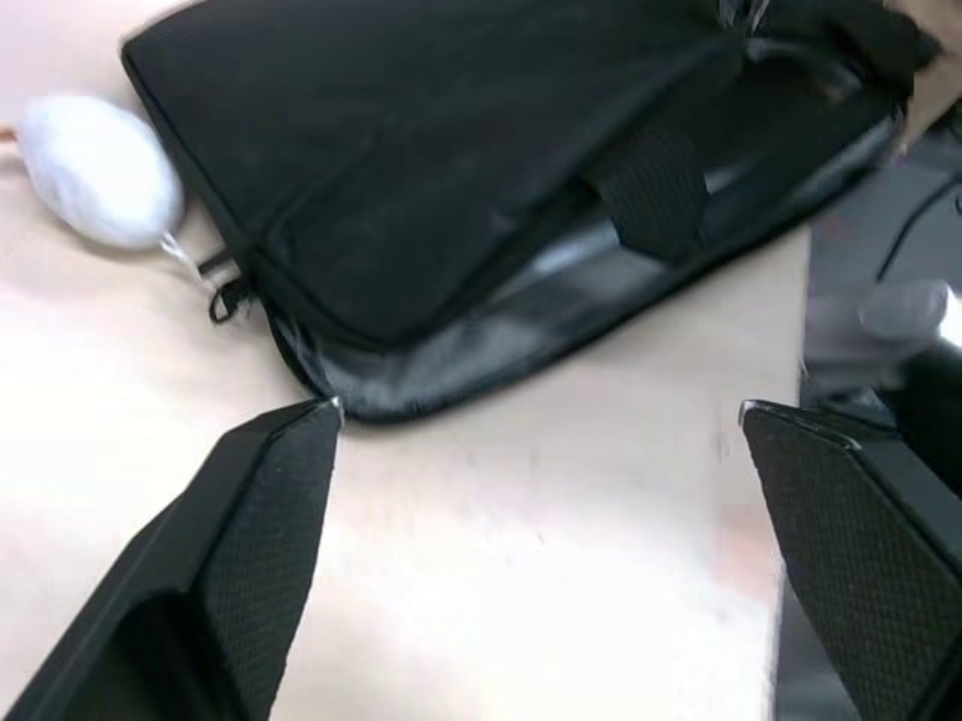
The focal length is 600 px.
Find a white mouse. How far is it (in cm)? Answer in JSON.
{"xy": [101, 171], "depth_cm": 28.2}
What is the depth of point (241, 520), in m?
0.064
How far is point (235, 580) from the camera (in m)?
0.062
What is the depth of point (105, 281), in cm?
28.7
